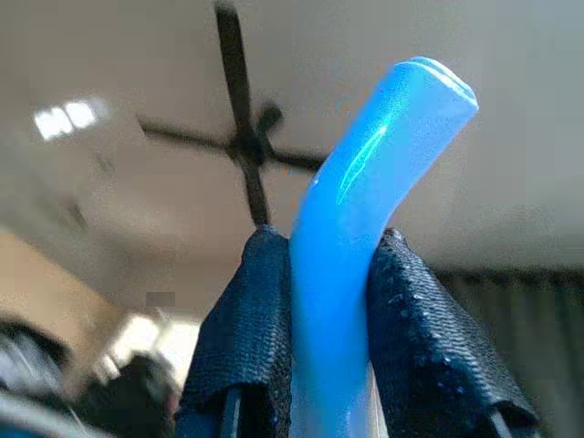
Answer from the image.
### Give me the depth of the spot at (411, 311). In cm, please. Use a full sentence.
In this image, the depth of the spot at (411, 311) is roughly 6.3 centimeters.

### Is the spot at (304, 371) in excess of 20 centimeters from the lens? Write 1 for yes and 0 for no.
0

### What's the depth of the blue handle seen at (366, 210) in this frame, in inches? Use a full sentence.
The blue handle seen at (366, 210) is at a depth of 3.2 inches.

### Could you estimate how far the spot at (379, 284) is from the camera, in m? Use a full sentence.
The estimated depth of the spot at (379, 284) from the camera is 0.076 meters.

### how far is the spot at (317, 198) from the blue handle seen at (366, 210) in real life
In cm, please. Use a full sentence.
Measured point to point, the blue handle seen at (366, 210) and the spot at (317, 198) are 1.1 centimeters apart.

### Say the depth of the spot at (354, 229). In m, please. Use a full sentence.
From the lens, the spot at (354, 229) is about 0.080 meters away.

